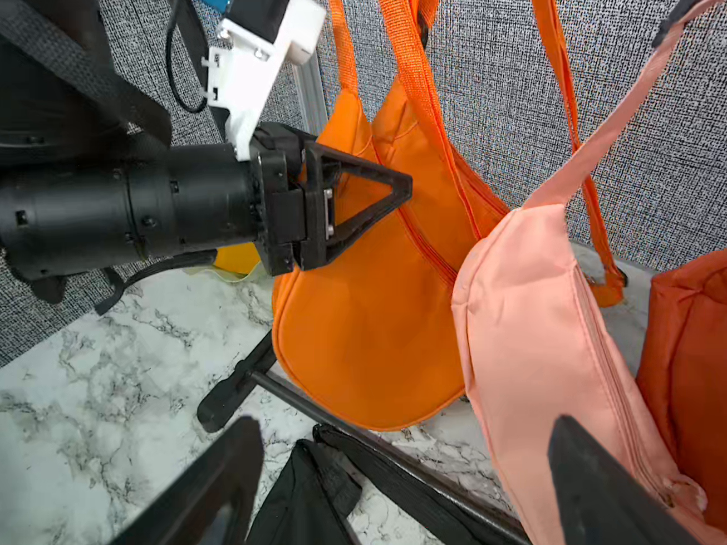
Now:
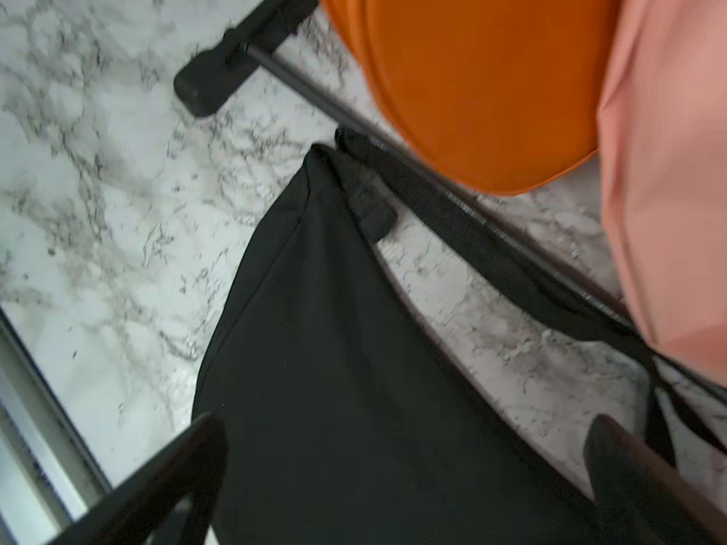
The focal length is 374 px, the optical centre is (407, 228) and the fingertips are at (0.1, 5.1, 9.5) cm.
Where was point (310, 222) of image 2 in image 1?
[295, 508]
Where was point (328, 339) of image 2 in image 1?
out of view
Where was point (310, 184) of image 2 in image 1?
[295, 474]
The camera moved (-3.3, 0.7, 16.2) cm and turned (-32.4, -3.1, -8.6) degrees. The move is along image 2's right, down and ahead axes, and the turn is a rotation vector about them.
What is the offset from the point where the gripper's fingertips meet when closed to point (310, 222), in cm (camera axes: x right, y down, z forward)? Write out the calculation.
Match in image 1: (295, 508)
Lens distortion: small, but non-square pixels can throw off triangulation
Estimated depth: about 26.8 cm
Right of the camera = (x - centre x) * depth / focal length = (310 - 407) * 26.8 / 374 = -7.0 cm
Down from the camera = (y - centre y) * depth / focal length = (222 - 228) * 26.8 / 374 = -0.4 cm
From the fingertips = (right, down, depth) - fingertips = (-7.0, -0.4, 26.8) - (0.1, 5.1, 9.5) = (-7.1, -5.5, 17.3) cm
Between the fingers? no
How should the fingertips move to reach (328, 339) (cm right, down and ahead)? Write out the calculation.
Match in image 1: out of view, so can't triangulate
Estimated depth: about 24.6 cm
Right of the camera: about -5.2 cm
Down from the camera: about 6.8 cm
From the fingertips = (right, down, depth) - fingertips = (-5.2, 6.8, 24.6) - (0.1, 5.1, 9.5) = (-5.3, 1.7, 15.1) cm
Between the fingers? no
